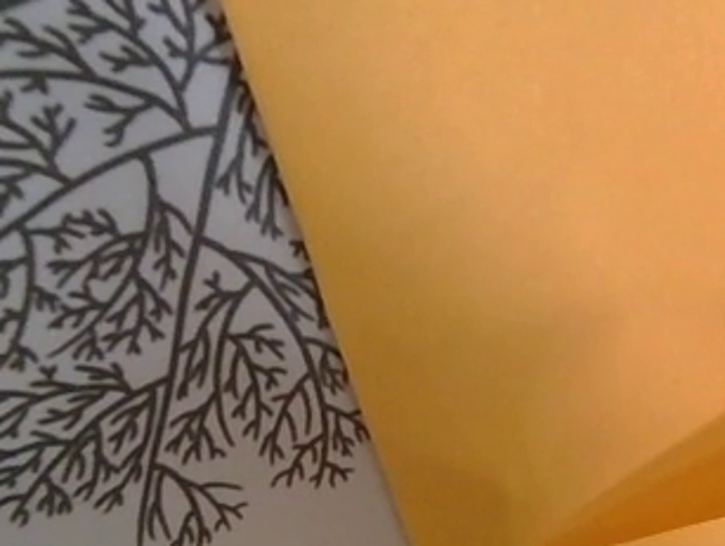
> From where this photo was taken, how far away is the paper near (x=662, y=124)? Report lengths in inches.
3.0 inches
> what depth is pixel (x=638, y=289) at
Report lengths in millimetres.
80 millimetres
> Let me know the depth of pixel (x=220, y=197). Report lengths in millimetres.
67 millimetres
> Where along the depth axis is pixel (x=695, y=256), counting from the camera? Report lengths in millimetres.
81 millimetres
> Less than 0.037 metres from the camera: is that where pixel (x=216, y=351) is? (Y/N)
N
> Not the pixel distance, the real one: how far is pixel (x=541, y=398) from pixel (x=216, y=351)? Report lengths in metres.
0.029 metres
